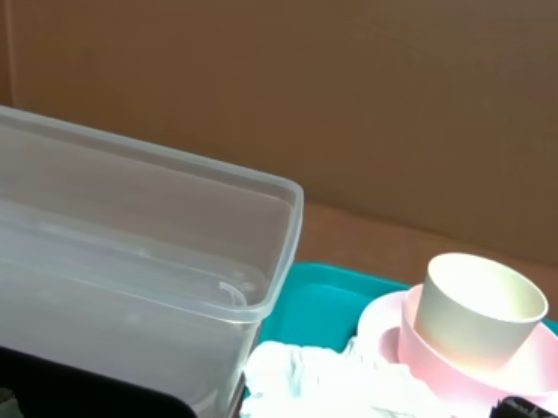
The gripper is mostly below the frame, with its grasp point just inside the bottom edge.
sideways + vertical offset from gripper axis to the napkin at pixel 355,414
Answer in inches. You'd move 2.1 in right and 5.1 in down.
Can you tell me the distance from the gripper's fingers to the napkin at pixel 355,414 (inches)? Distance is 7.6 in.
